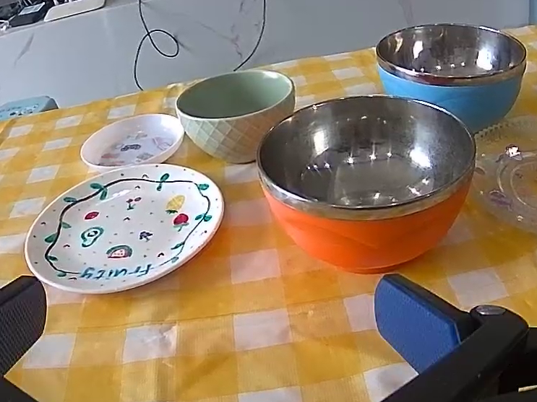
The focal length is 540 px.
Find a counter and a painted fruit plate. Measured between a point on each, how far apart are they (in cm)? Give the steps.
Counter: pixel (280, 363), depth ≈ 26.0 cm
Painted fruit plate: pixel (124, 226), depth ≈ 38.3 cm
Difference in the image plane ≈ 11.1 cm
Depth difference = 38.3 - 26.0 = 12.3 cm
Total distance = √(difference in the image plane² + depth difference²) = √(11.1² + 12.3²) = 16.6 cm
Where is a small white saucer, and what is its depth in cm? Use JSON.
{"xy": [133, 140], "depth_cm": 50.8}
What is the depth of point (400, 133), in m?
0.330
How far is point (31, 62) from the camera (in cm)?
161.0
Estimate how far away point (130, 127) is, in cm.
52.3
